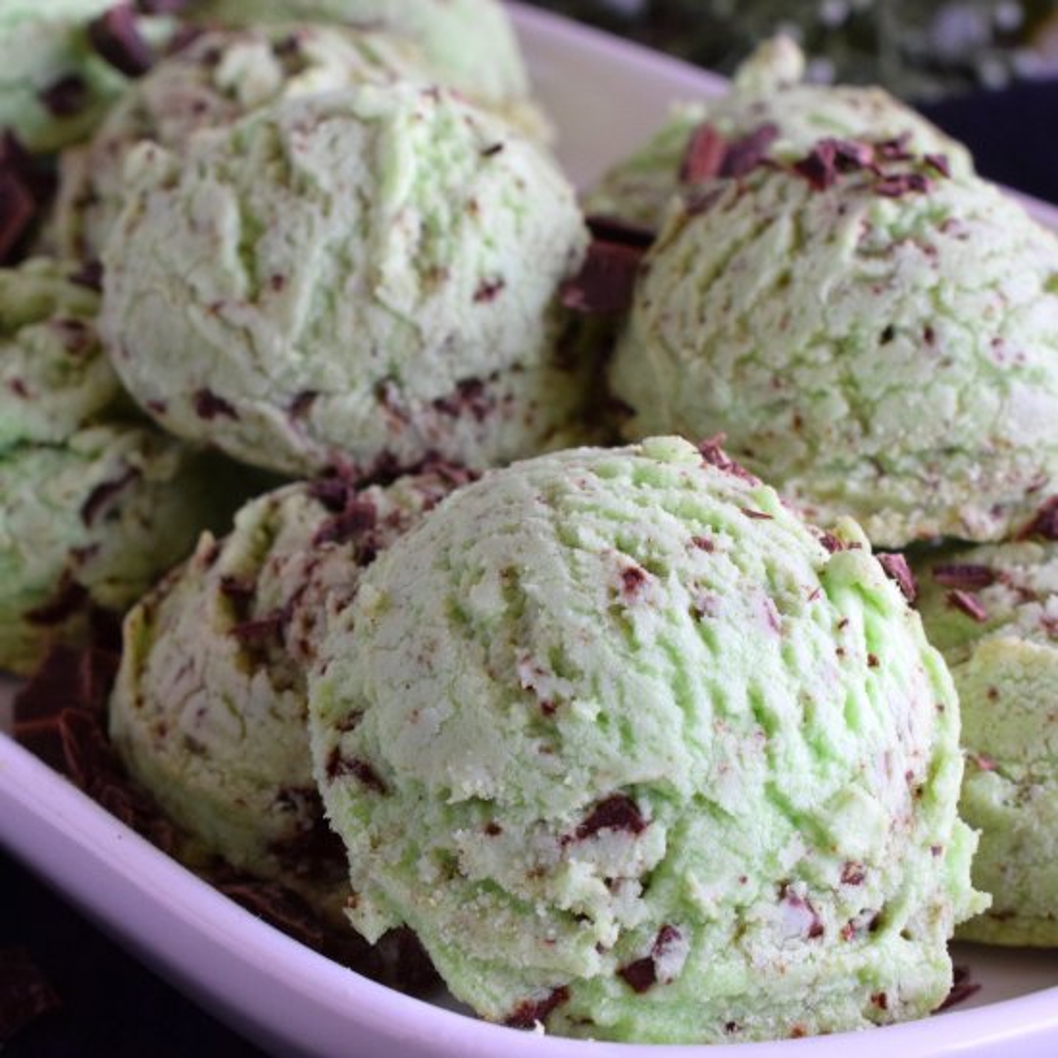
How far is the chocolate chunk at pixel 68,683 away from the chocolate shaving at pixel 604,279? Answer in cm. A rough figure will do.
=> 7cm
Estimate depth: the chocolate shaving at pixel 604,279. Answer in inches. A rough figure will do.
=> 10in
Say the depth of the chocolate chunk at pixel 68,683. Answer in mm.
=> 248mm
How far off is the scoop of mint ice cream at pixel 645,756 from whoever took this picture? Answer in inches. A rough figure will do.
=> 8in
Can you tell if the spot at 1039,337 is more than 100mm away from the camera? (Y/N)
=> Y
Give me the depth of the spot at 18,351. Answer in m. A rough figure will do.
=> 0.26m
